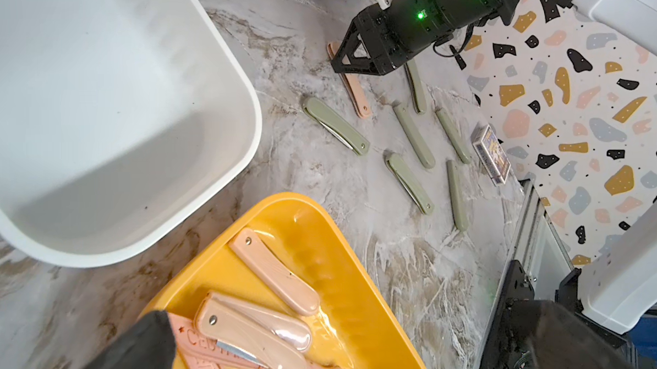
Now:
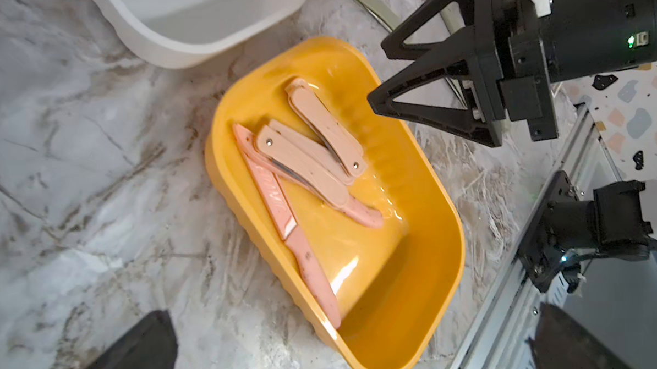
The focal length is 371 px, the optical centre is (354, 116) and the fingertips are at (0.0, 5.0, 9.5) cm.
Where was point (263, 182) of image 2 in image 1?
out of view
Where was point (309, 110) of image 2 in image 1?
[258, 260]
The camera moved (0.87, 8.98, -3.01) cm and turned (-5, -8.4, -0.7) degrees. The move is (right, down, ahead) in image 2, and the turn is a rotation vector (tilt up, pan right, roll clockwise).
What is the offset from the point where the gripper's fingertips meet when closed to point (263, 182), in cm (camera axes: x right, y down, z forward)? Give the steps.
In image 1: out of view, so can't triangulate
Depth by eye ≈ 30.8 cm
Right of the camera ≈ -7.6 cm
Down from the camera ≈ 5.2 cm
Offset = (right, down, depth) - fingertips = (-7.6, 5.2, 30.8) - (0.0, 5.0, 9.5) = (-7.6, 0.2, 21.3) cm
Between the fingers? no
